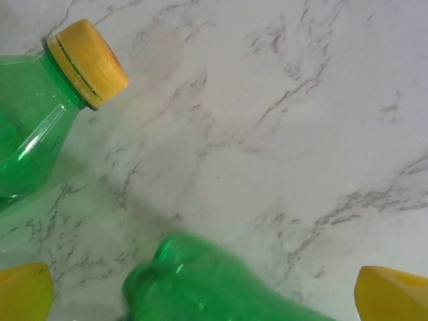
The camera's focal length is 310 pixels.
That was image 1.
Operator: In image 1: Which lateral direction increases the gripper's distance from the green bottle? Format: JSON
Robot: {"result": "right"}
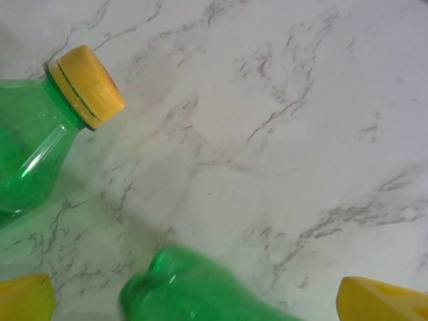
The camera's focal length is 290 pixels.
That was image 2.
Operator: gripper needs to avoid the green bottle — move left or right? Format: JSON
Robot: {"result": "right"}
